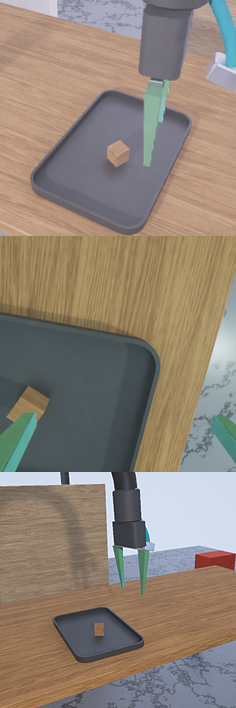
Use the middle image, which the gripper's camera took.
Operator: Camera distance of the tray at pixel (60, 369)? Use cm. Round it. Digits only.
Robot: 25
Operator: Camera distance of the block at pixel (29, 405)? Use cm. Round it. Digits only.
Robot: 23
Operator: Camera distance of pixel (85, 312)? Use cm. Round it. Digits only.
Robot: 24
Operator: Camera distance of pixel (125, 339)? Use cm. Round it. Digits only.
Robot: 23
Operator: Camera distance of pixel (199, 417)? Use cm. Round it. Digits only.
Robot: 135
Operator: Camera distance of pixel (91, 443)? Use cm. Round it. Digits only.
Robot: 28
